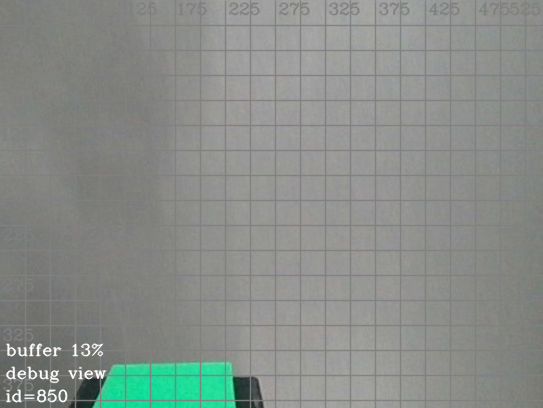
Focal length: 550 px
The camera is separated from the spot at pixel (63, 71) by 243 millimeters.
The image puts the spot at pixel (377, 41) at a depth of 258 millimeters.
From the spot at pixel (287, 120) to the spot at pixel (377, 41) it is 53 millimeters.
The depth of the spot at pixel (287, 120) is 258 millimeters.
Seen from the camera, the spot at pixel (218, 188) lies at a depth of 258 millimeters.
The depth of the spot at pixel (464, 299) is 281 millimeters.
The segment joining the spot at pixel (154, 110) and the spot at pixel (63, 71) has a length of 45 millimeters.
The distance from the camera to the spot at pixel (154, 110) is 250 millimeters.
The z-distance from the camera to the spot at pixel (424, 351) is 282 millimeters.
